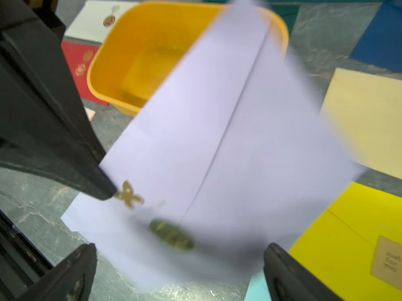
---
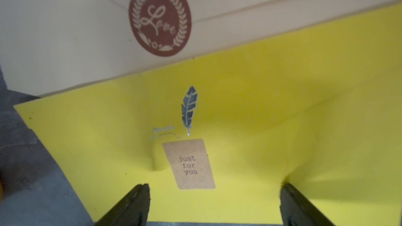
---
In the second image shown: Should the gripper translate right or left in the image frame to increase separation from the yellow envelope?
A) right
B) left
B
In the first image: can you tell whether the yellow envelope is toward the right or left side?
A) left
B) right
B
